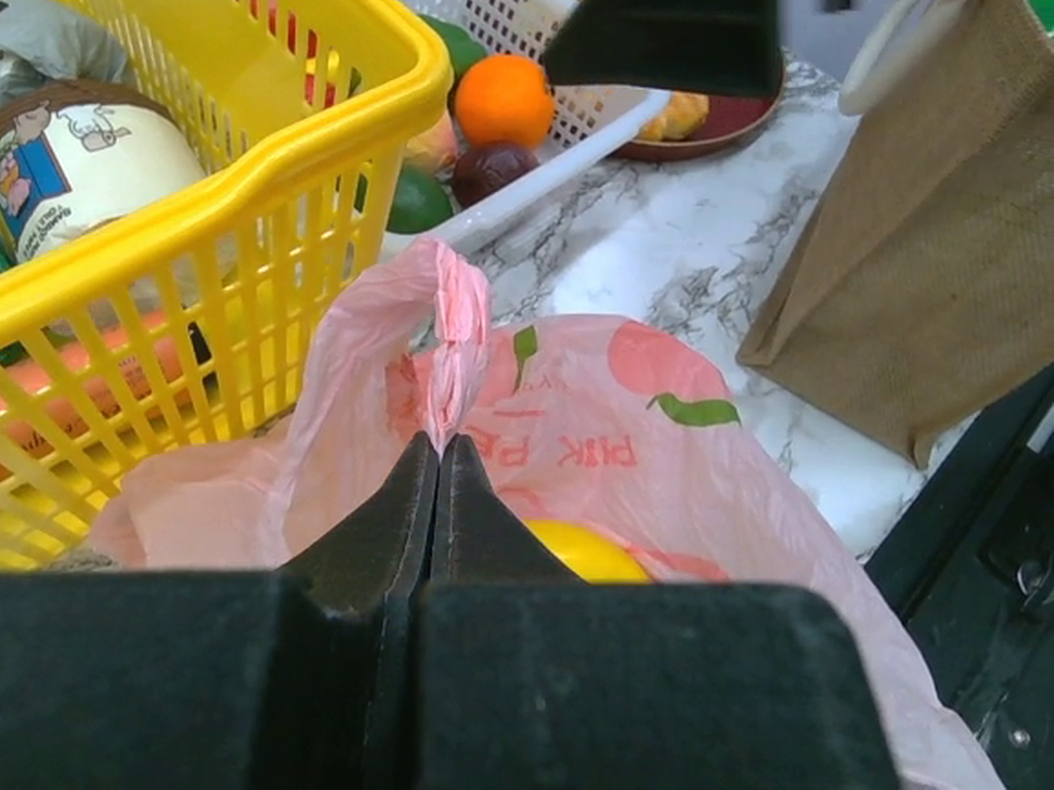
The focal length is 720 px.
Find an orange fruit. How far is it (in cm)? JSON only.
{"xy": [504, 104], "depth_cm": 51.0}
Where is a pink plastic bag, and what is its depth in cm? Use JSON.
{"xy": [602, 424], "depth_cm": 34.3}
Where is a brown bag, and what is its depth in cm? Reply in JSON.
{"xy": [905, 314], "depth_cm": 42.5}
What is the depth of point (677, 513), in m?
0.328
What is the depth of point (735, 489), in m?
0.317
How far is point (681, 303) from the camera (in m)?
0.528
